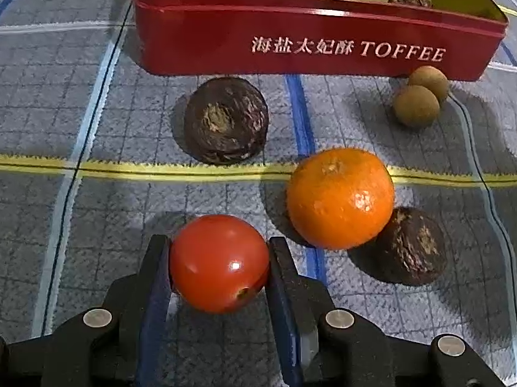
**If the mandarin near (342,191)'s image x-coordinate (increasing rightward) were mistakenly reported using the dark fruit near (226,117)'s, would the value be too large or too small?**
too small

**Suppose the dark fruit near (226,117) is centered in the frame; which way should the camera turn to center the mandarin near (342,191) instead, right or left?**
right

**Were both items moved onto the same ray from the camera without changing their distances, which would be the occluder, the dark fruit near (226,117) or the red tomato near (219,258)?**
the red tomato

**If the camera may only move in a straight line, which of the red tomato near (219,258) or the dark fruit near (226,117) is the shorter trip to bump?**
the red tomato

